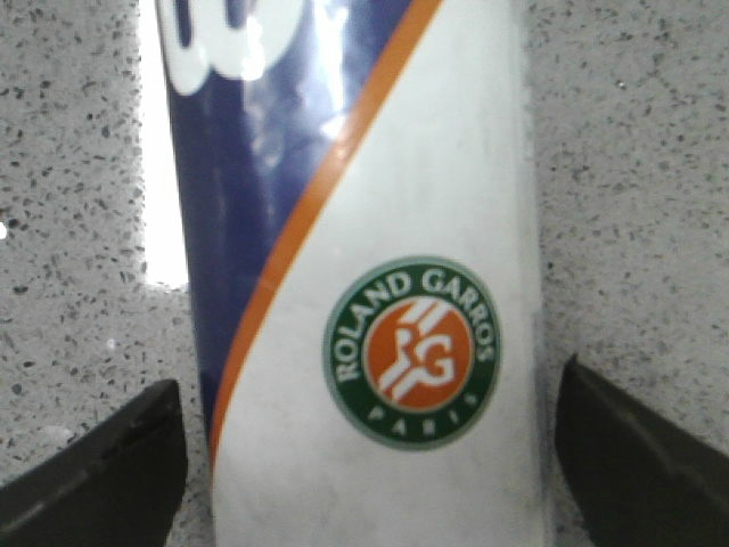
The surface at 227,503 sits 3.7 inches from the camera.
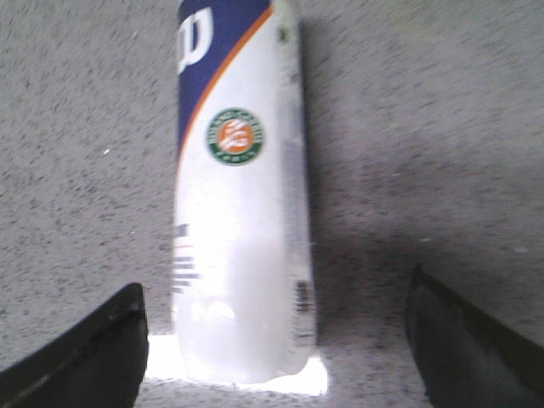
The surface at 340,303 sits 10.1 inches from the camera.
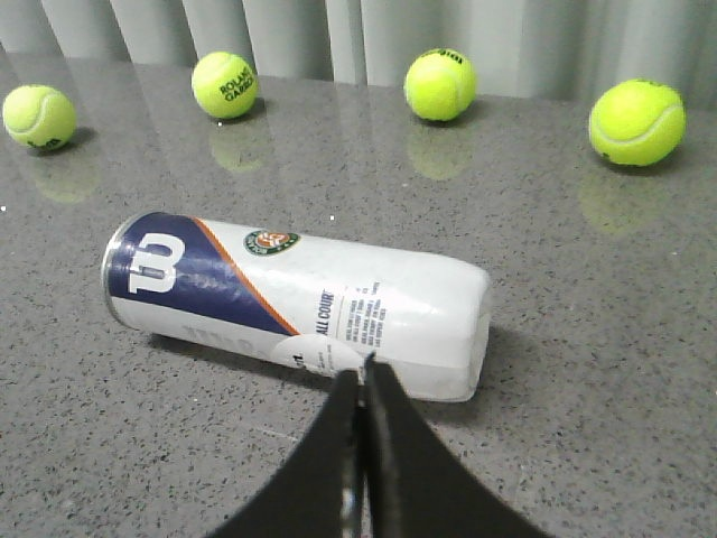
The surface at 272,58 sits 27.4 inches from the camera.
